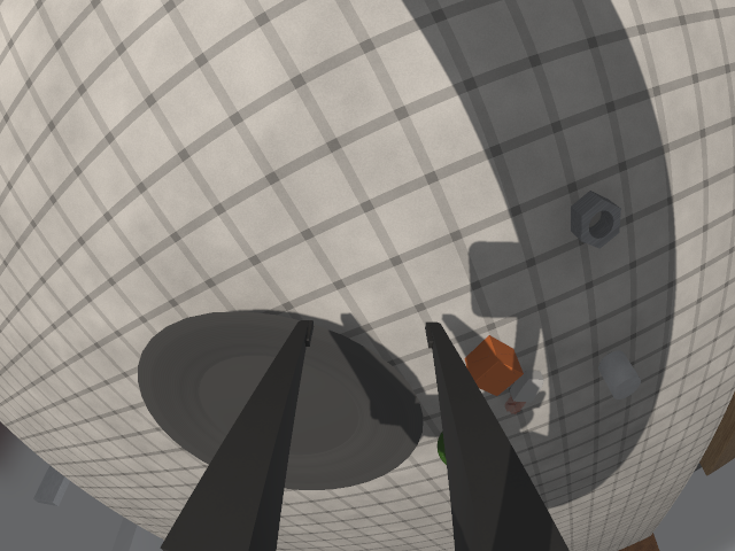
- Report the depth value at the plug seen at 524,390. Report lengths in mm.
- approximately 240 mm
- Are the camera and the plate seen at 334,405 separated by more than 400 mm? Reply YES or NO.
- NO
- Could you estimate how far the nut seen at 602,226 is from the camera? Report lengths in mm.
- approximately 178 mm
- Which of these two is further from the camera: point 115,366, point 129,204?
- point 115,366
